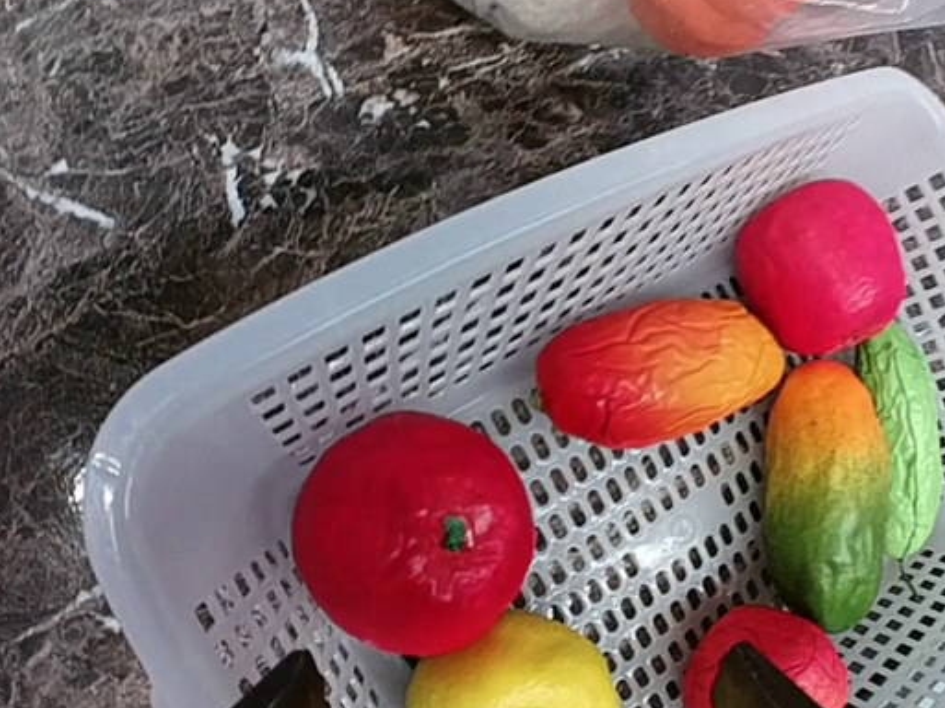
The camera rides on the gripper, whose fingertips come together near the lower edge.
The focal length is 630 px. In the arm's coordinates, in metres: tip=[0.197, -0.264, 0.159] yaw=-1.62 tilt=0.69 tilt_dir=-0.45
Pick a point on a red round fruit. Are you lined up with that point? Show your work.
Red round fruit: at (413, 533)
Spot straight below the gripper: (438, 603)
Gap right in the image ≈ -0.006 m
Gap up in the image ≈ 0.020 m
Image right, in the arm's axes = (cos(yaw), sin(yaw)) = (cos(-1.62), sin(-1.62)) = (-0.049, -0.999)
Image up, in the arm's axes = (-sin(yaw), cos(yaw)) = (0.999, -0.049)
Move = gap right · image right + gap up · image up = -0.006 · (-0.049, -0.999) + 0.020 · (0.999, -0.049) = (0.020, 0.005) m
Target = tip + move = (0.197, -0.264) + (0.020, 0.005) = (0.217, -0.259) m
Distance to move = √(0.020² + 0.005²) = 0.021 m
Lined up (within 0.02 m)? 0.021 ≥ 0.02, so no
